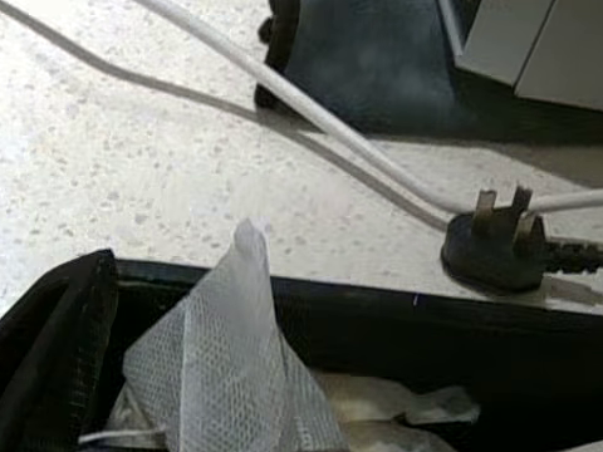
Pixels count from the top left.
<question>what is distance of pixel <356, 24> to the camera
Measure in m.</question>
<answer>0.352 m.</answer>
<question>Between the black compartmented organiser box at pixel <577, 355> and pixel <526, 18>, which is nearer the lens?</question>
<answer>The black compartmented organiser box at pixel <577, 355>.</answer>
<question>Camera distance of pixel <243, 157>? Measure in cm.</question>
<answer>31.9 cm.</answer>
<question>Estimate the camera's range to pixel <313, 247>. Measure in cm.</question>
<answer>29.1 cm.</answer>
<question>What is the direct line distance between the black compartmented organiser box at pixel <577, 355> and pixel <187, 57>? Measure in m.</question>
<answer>0.239 m.</answer>
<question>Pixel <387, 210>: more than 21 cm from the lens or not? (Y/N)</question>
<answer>Y.</answer>
